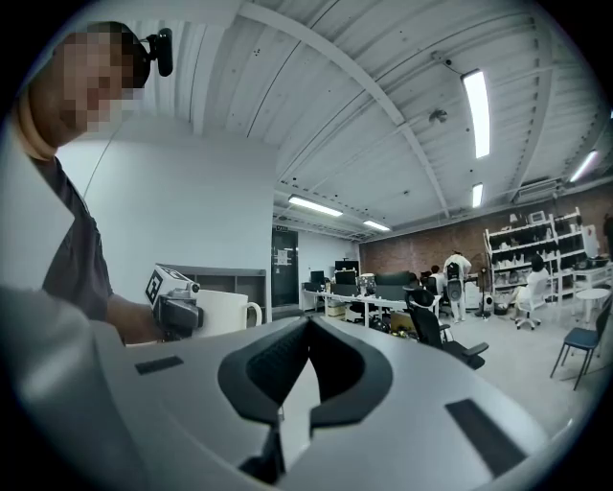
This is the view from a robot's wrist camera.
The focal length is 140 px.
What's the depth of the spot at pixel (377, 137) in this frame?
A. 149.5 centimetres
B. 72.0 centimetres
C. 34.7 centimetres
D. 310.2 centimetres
A
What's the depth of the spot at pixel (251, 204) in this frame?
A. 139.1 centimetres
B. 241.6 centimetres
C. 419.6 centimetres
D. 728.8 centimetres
A
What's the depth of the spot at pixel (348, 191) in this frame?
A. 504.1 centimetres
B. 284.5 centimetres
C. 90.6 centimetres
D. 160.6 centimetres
B
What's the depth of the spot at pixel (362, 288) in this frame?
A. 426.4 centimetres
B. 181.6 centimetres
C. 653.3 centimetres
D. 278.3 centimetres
D
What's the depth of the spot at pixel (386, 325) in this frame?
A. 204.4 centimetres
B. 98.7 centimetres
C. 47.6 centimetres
A
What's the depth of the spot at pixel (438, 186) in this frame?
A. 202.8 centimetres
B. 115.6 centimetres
A
